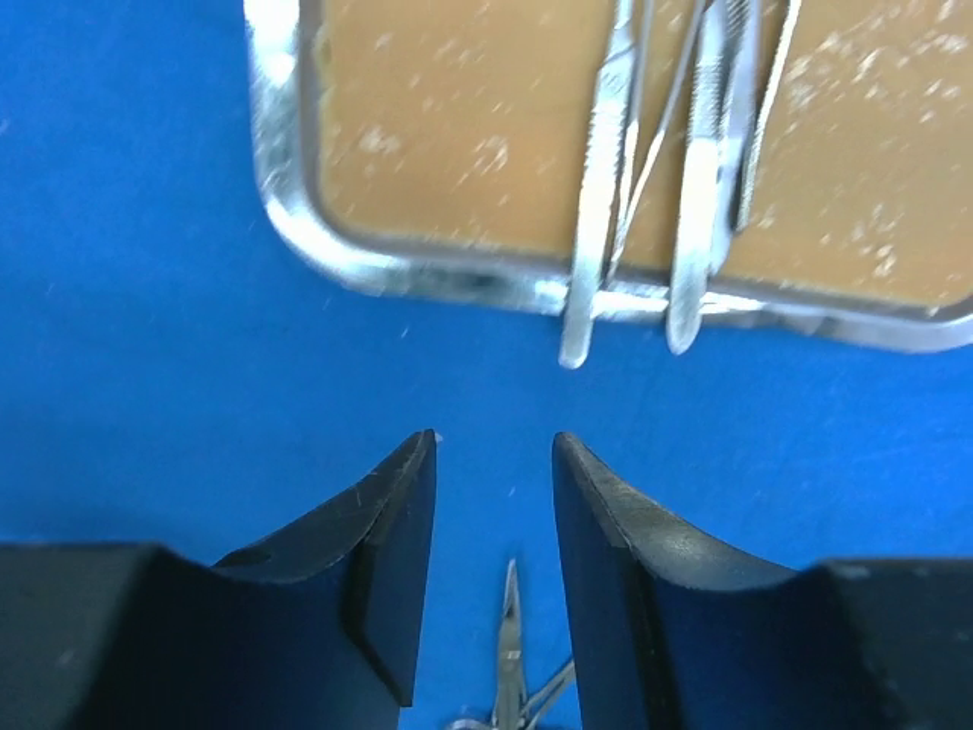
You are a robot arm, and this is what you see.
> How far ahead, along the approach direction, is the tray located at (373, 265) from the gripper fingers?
6.9 cm ahead.
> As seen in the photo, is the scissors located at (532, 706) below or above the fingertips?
In the photo, the scissors located at (532, 706) is below the fingertips.
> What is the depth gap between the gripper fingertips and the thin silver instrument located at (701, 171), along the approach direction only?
8.4 cm.
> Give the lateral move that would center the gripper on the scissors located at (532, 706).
From here, 1.9 cm to the right.
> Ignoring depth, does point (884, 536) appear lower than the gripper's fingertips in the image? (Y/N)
Y.
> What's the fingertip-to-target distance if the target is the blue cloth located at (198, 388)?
My estimate: 13.4 cm.
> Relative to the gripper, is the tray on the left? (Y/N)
Y
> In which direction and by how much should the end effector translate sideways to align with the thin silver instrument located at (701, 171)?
Roughly 6.4 cm to the right.
